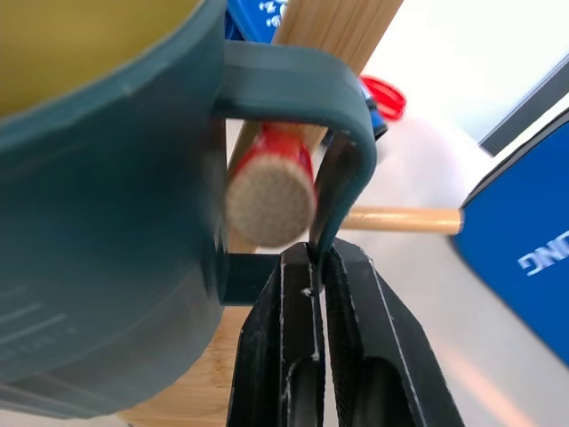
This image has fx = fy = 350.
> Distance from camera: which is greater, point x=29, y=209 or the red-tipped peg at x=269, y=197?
The red-tipped peg at x=269, y=197.
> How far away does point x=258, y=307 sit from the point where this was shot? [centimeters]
6.9 cm.
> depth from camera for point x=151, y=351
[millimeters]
80 mm.
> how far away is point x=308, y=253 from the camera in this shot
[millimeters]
82 mm.
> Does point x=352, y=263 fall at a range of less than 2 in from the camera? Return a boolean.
False
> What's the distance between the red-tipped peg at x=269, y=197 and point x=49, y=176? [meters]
0.041 m.
